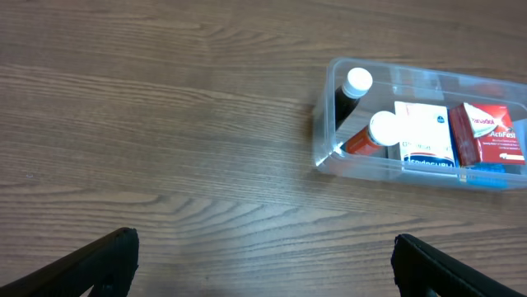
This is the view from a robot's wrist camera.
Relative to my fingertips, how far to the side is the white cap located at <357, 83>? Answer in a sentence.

Relative to the jaws, the side-to-side position of the white cap located at <357, 83> is 10.4 centimeters to the right.

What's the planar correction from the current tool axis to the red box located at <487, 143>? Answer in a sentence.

The in-plane displacement from the gripper axis to the red box located at <487, 143> amounts to 29.4 centimeters to the right and 7.5 centimeters down.

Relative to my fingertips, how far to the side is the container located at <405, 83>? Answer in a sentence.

Relative to the jaws, the side-to-side position of the container located at <405, 83> is 19.0 centimeters to the right.

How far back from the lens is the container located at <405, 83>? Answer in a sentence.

Seen from the camera, the container located at <405, 83> lies at a depth of 35.9 centimeters.

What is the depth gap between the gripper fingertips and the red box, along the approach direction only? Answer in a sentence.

The forward distance from the fingertips along the tool axis to the red box is 24.6 centimeters.

